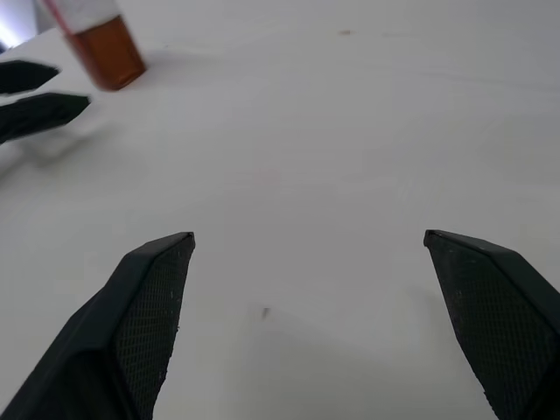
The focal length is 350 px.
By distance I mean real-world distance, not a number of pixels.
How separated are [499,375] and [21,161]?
35.4cm

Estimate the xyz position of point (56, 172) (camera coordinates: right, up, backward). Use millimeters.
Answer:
(-172, 30, -268)

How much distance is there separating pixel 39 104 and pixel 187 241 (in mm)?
244

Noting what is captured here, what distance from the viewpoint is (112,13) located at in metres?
0.34

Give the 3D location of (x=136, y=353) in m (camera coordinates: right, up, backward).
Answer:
(-0.026, -0.026, -0.063)

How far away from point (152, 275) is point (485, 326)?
0.234ft

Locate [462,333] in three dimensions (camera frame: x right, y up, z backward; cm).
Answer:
(4.5, -3.0, -8.3)

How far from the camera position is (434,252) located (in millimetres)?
98

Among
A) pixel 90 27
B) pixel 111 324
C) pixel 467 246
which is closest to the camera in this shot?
pixel 111 324

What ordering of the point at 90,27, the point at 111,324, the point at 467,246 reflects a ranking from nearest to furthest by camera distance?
the point at 111,324 → the point at 467,246 → the point at 90,27

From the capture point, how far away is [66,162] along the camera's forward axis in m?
0.27

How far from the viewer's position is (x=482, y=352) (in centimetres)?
7.5

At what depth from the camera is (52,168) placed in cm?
27.3

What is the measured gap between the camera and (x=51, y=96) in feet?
0.88

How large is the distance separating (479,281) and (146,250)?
2.95 inches

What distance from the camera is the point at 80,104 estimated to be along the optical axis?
0.934 feet

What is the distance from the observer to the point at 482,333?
75 mm

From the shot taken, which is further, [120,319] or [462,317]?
[462,317]

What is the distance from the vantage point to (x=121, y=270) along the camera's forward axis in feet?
0.23

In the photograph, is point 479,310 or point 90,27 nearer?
point 479,310

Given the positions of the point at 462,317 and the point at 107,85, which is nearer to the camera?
the point at 462,317
